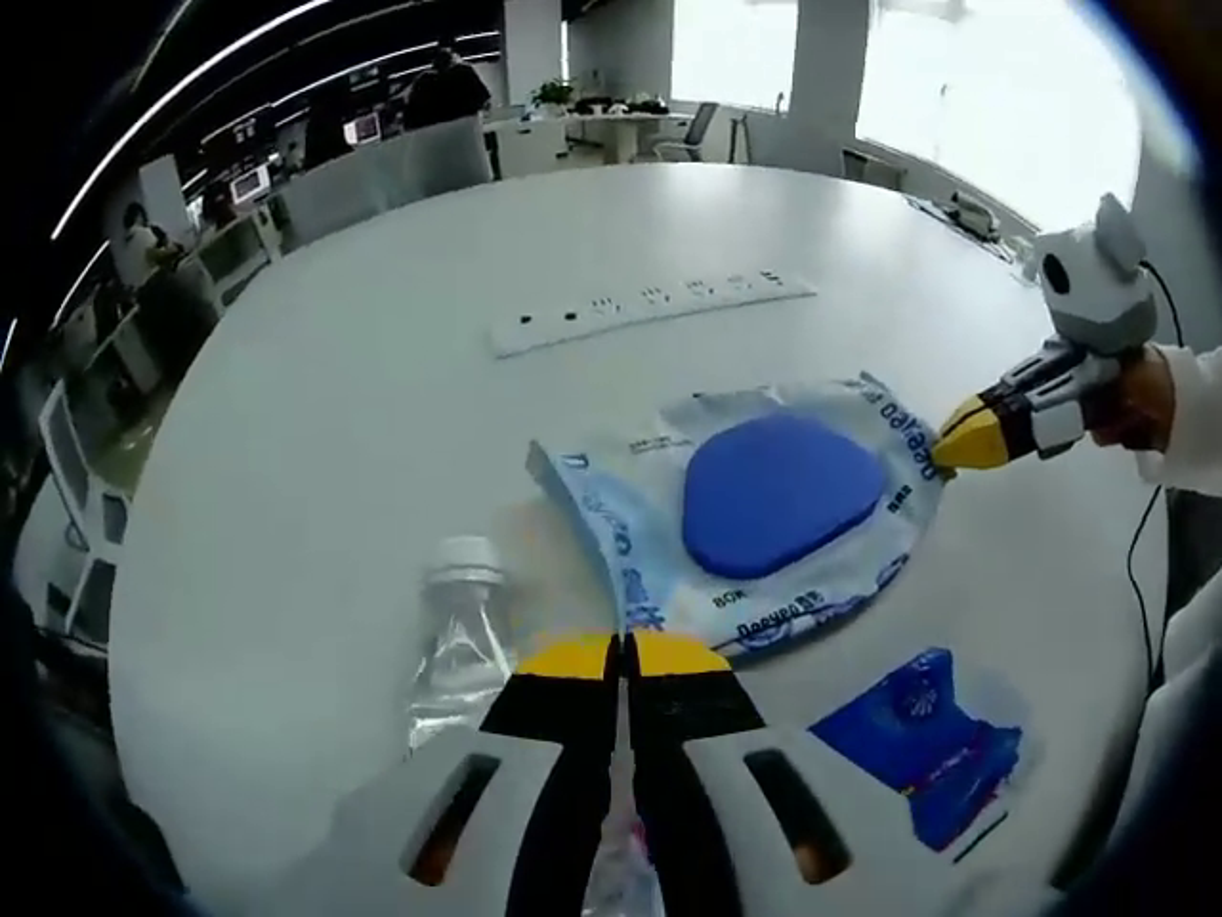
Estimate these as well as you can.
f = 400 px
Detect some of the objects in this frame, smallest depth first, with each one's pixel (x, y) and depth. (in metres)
1. clear plastic bottle: [466, 660], 0.129 m
2. white power strip: [598, 314], 0.285 m
3. office chair: [386, 161], 0.556 m
4. office chair: [451, 155], 0.619 m
5. office chair: [772, 142], 0.940 m
6. office chair: [692, 146], 2.093 m
7. white desk: [621, 144], 2.693 m

